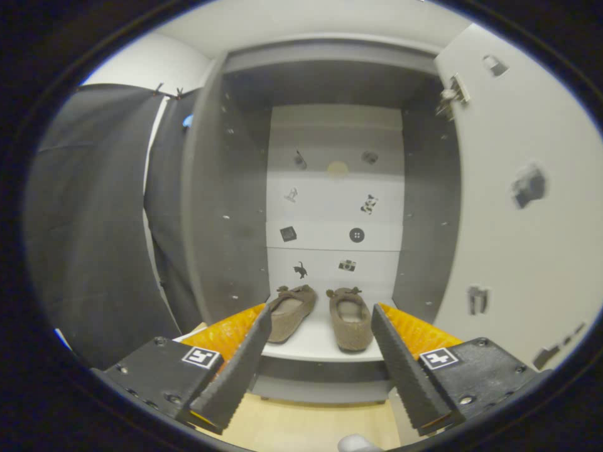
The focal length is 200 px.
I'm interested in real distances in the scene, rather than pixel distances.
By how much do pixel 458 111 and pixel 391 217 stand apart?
33.9cm

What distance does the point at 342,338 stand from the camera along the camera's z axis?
282 millimetres

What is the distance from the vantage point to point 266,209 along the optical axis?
1.668 feet

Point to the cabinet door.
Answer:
(521, 207)

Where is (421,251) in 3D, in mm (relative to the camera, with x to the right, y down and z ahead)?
(231, 56, 338)

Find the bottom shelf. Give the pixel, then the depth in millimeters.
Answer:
(314, 342), 325 millimeters

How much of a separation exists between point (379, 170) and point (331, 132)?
0.540 ft

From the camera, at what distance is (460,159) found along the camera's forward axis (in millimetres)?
201

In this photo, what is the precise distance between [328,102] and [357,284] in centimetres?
56.3

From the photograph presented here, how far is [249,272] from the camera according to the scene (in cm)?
40.7

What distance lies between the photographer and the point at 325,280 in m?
0.506

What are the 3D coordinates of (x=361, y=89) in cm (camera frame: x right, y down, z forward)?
(12.9, -37.0, 35.0)

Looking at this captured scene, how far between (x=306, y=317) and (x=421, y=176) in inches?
17.04

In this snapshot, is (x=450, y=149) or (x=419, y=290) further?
(x=419, y=290)

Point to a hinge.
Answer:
(452, 94)

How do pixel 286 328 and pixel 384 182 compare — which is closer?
pixel 286 328

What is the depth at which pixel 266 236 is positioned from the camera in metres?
0.514

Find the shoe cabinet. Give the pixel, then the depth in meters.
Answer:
(226, 207), 0.323 meters

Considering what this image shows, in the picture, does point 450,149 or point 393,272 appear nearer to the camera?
point 450,149

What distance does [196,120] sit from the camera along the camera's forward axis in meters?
0.215

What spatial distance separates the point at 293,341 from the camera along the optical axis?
0.328 m
